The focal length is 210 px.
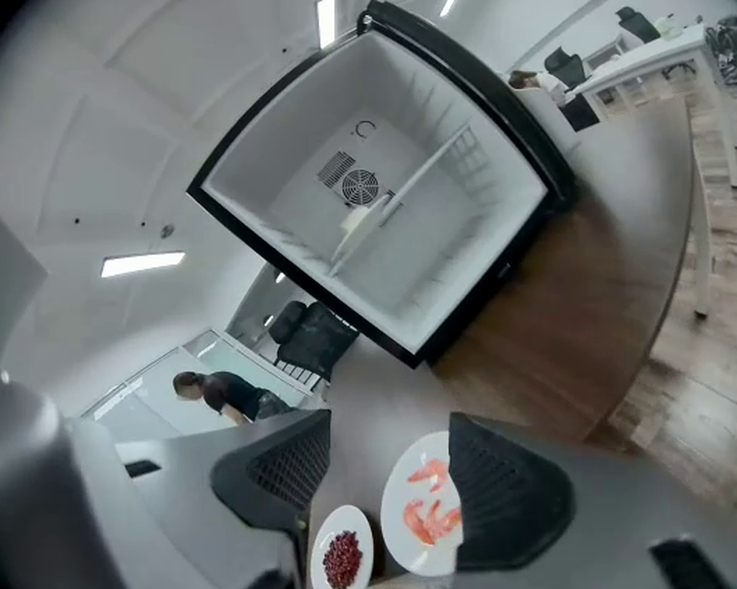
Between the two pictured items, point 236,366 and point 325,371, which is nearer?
point 325,371

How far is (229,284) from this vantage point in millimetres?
3560

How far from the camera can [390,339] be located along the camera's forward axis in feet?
1.045

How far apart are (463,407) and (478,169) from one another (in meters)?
0.447

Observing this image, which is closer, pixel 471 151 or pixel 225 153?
pixel 225 153

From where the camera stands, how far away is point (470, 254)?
1.232 feet

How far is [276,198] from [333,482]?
619 mm

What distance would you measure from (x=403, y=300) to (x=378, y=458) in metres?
0.339

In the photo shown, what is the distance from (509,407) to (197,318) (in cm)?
475.2

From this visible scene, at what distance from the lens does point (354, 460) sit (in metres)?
0.321

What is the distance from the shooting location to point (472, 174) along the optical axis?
1.312 feet

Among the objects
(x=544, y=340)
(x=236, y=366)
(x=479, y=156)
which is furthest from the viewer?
(x=236, y=366)

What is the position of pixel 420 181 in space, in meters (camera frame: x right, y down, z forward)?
(0.119, -0.276, 0.474)

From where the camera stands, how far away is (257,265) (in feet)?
11.664

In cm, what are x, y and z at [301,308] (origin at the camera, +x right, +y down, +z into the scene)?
(-52.7, 10.5, 163.6)

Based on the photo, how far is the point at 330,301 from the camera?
0.996 ft

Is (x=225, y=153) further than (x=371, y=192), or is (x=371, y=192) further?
(x=371, y=192)

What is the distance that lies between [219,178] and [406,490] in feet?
1.656

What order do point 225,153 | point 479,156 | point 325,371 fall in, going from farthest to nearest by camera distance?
point 325,371, point 479,156, point 225,153

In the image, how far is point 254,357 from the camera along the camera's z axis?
3712 millimetres

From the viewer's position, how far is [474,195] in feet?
1.484

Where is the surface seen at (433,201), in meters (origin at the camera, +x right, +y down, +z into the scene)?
(0.155, -0.231, 0.481)

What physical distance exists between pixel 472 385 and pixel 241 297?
13.796 ft
